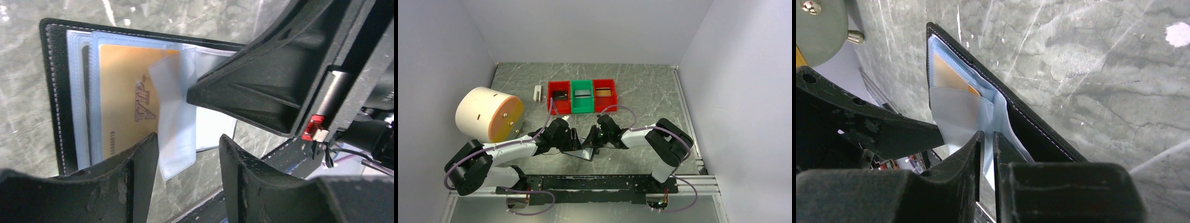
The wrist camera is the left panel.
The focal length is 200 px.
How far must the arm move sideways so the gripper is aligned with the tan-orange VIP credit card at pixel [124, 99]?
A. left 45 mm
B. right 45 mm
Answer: A. left 45 mm
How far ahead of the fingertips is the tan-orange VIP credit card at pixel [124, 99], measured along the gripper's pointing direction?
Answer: 16 mm
